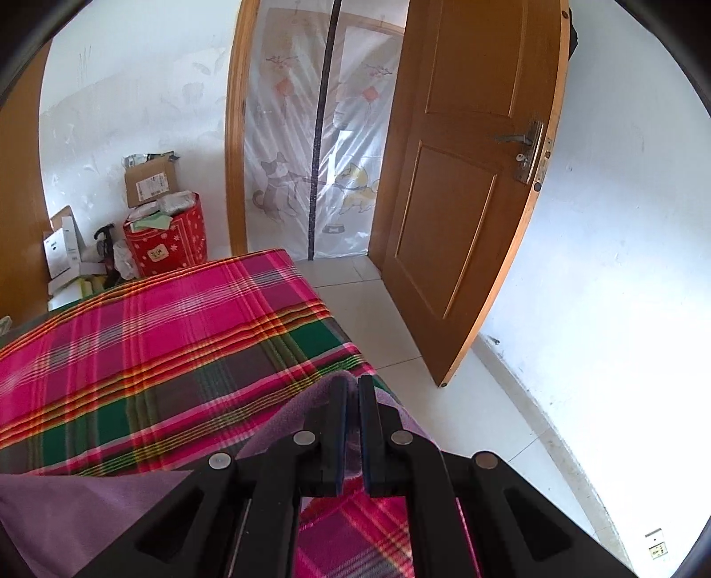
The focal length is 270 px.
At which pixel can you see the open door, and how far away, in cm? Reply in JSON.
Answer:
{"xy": [467, 178], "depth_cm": 79.0}

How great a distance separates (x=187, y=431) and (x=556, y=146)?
3.912 feet

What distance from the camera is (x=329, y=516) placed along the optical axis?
0.128m

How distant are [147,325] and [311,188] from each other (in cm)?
139.8

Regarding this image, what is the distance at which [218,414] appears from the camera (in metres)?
0.171

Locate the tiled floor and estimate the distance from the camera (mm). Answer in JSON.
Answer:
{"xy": [374, 325], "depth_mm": 1339}

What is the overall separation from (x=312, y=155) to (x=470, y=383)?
1.393 metres

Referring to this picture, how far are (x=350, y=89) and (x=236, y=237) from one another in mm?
991

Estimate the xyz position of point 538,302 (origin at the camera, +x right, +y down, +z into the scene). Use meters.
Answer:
(0.733, -0.038, 0.898)

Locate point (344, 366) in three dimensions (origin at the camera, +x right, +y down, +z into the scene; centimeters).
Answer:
(-0.7, 4.5, 22.2)

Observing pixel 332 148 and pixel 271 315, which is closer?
pixel 271 315

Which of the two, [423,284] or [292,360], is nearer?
[292,360]

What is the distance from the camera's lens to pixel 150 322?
0.733ft

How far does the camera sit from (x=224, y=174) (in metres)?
0.932

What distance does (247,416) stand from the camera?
17.4 cm

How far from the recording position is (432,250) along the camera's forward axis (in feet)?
3.521

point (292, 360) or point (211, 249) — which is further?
point (211, 249)

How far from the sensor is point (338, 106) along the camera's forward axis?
1.143 meters

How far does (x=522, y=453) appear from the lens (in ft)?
2.746
